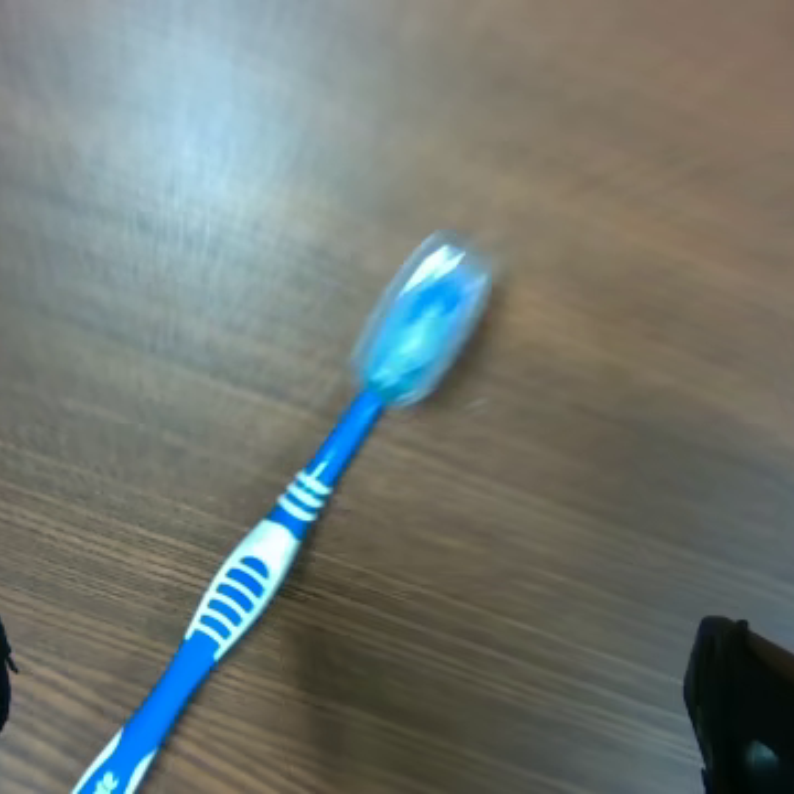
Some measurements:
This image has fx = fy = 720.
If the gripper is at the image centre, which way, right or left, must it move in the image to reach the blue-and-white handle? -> left
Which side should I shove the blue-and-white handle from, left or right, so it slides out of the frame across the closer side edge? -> right
